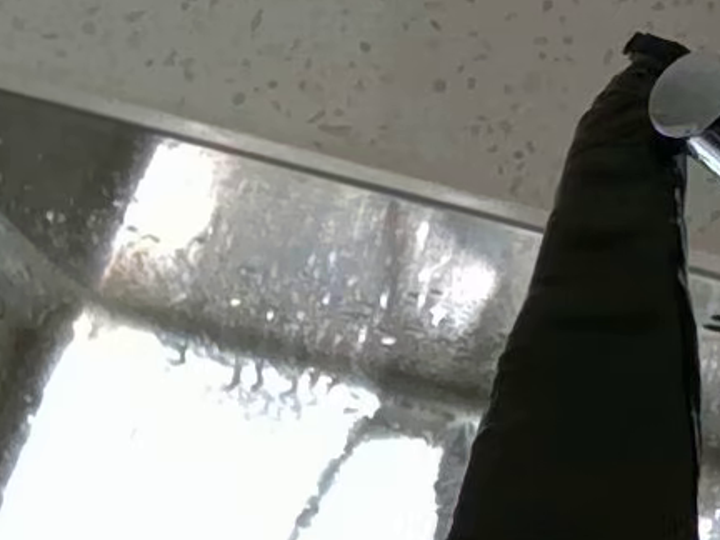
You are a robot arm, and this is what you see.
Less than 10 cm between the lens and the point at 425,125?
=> No
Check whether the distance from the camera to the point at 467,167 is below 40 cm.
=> Yes
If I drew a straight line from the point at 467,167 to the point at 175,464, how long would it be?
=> ~23 cm
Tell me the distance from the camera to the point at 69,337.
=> ~42 cm
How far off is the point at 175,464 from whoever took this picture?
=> ~43 cm
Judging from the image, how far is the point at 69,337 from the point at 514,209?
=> ~23 cm
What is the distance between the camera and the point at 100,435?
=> ~43 cm
